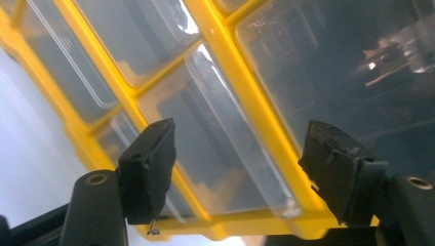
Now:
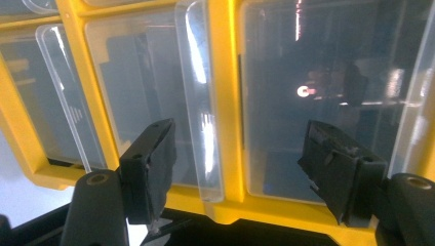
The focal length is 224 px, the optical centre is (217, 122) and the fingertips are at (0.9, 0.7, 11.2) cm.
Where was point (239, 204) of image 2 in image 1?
[320, 213]
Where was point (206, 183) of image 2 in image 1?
[275, 200]
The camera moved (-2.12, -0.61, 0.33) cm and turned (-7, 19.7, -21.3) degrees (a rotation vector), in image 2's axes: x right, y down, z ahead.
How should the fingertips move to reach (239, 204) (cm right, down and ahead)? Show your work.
Same point in image 1: (320, 213)
Lens distortion: small
With the camera's turn undone = (320, 213) rotated by (7, -19.7, 21.3) degrees = (206, 192)
Shift in x = 206 − 239 = -33 px
Pixels from centre = 206 − 217 = -11 px
Depth = (focal length × move right − pixels from centre × move ahead) ÷ shift = (224 × (-2.12) − (-11) × 0.33) ÷ (-33) = (-474.88 − (-3.63)) ÷ (-33) = -471.25 ÷ (-33) = 14.3 cm
Right of the camera = (x − centre x) × depth ÷ focal length = (239 − 217) × 14.3 ÷ 224 = 1.4 cm
Down from the camera = (y − centre y) × depth ÷ focal length = (204 − 122) × 14.3 ÷ 224 = 5.2 cm
From the fingertips = (right, down, depth) − fingertips = (1.4, 5.2, 14.3) − (0.9, 0.7, 11.2) = (0.5, 4.5, 3.1) cm
Between the fingers? no
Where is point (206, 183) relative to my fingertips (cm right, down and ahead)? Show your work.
Same point in image 1: (275, 200)
Lens distortion: small
With the camera's turn undone = (275, 200) rotated by (7, -19.7, 21.3) degrees = (172, 171)
Shift in x = 172 − 206 = -34 px
Pixels from centre = 172 − 217 = -45 px
Depth = (focal length × move right − pixels from centre × move ahead) ÷ shift = (224 × (-2.12) − (-45) × 0.33) ÷ (-34) = (-474.88 − (-14.85)) ÷ (-34) = -460.03 ÷ (-34) = 13.5 cm
Right of the camera = (x − centre x) × depth ÷ focal length = (206 − 217) × 13.5 ÷ 224 = -0.7 cm
Down from the camera = (y − centre y) × depth ÷ focal length = (183 − 122) × 13.5 ÷ 224 = 3.7 cm
From the fingertips = (right, down, depth) − fingertips = (-0.7, 3.7, 13.5) − (0.9, 0.7, 11.2) = (-1.6, 3.0, 2.3) cm
Between the fingers? no
